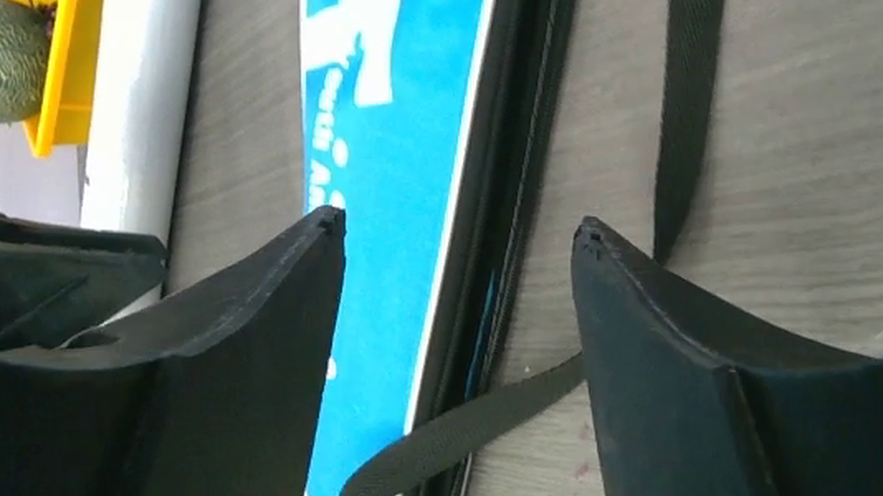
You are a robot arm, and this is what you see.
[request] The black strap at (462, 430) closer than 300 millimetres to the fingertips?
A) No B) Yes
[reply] B)
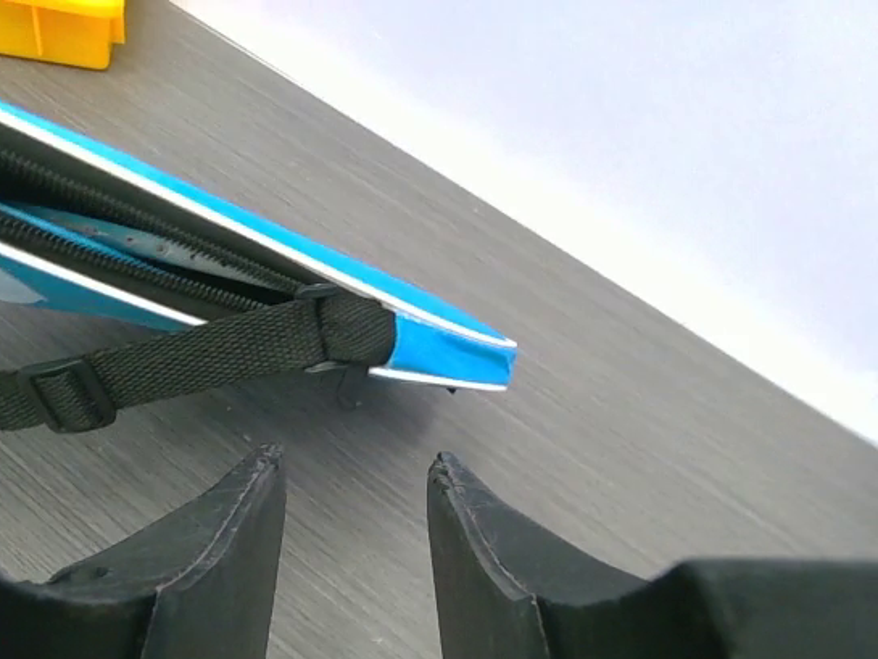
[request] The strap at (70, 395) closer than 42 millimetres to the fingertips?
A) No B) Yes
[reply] A)
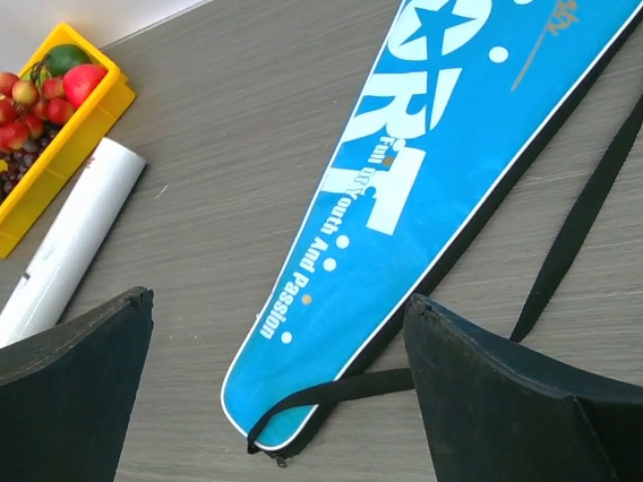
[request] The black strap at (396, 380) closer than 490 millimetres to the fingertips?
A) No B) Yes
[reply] B)
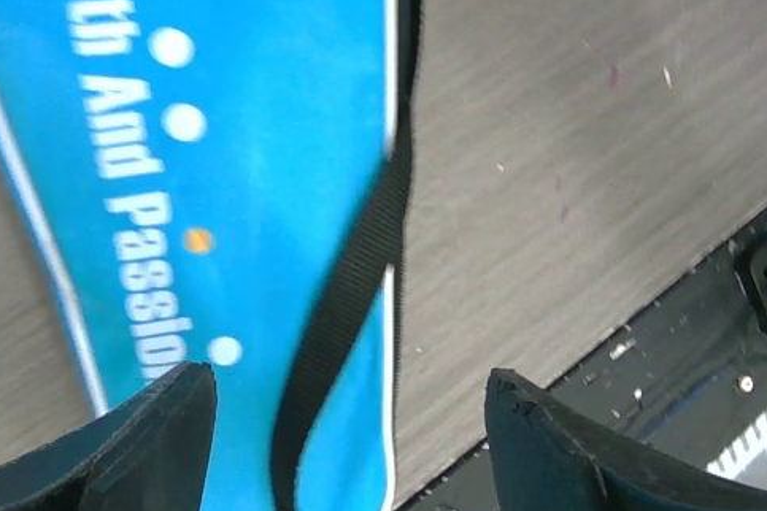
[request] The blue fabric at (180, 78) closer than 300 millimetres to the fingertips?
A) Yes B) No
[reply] A)
